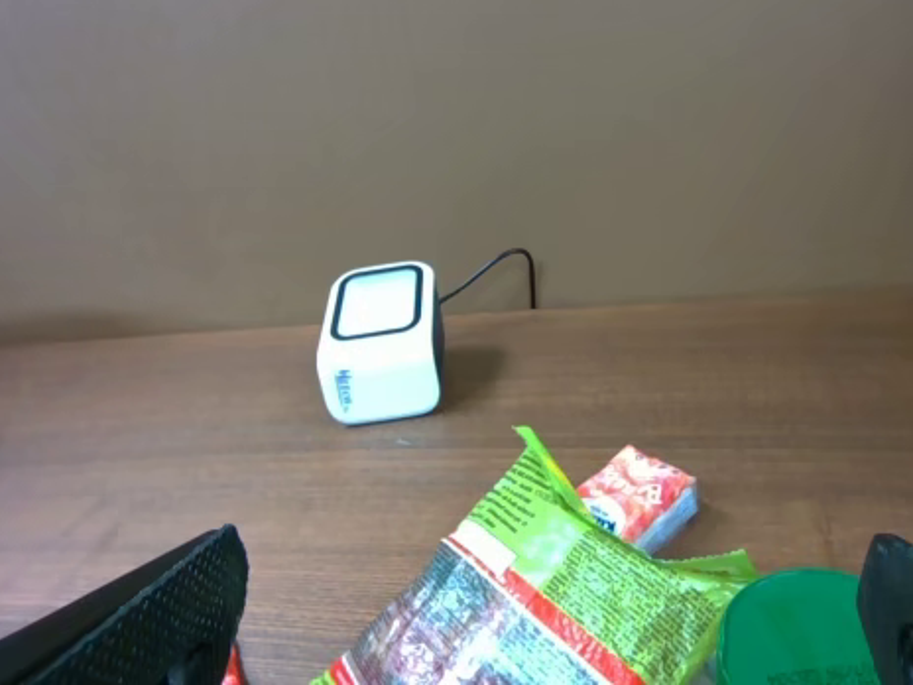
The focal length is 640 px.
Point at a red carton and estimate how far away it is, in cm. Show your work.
Position in the image: (638, 498)
Endpoints: (608, 461), (677, 531)
Apparent size = √((677 - 608)² + (531 - 461)²) = 98 px
True size ≈ 5.3 cm
Depth = focal length × true size / apparent size = 640 × 5.3 / 98 = 34.6 cm
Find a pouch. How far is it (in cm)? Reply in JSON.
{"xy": [540, 587], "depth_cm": 26.0}
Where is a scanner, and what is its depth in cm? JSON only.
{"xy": [386, 345], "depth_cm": 47.6}
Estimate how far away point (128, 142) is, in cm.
62.9
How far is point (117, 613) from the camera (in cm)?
6.8
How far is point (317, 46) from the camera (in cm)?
56.0
